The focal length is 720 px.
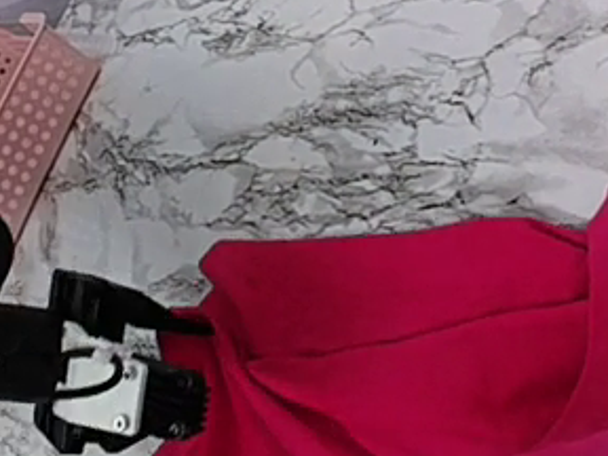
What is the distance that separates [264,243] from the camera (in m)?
0.470

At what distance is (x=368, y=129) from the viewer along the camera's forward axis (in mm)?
462

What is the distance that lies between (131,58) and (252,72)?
17.9 centimetres

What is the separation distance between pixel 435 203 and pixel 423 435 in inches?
5.28

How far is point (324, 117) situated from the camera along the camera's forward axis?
490 mm

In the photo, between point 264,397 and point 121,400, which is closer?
point 121,400

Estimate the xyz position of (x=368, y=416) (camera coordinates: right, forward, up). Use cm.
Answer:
(3.4, 37.2, -10.0)

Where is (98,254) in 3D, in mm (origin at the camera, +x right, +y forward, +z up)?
(-171, 584, -22)

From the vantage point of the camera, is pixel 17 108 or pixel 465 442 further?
pixel 17 108

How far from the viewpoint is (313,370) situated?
408mm

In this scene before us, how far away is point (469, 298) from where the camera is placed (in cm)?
36.8

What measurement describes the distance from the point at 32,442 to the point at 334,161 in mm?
338

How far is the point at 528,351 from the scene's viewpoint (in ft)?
1.085

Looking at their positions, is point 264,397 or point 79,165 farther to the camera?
point 79,165

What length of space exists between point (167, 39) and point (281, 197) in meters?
0.246

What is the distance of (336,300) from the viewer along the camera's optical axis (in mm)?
422

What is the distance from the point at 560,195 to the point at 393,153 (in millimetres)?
115

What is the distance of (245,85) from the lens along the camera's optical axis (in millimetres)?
551

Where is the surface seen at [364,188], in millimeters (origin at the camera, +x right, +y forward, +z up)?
(37, 448, 24)

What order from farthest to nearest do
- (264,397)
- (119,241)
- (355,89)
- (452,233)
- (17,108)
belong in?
(17,108) → (119,241) → (355,89) → (264,397) → (452,233)

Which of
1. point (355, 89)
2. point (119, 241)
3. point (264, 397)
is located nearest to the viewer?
point (264, 397)

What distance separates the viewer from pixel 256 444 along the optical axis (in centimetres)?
41.9

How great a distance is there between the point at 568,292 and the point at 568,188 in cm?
6.1
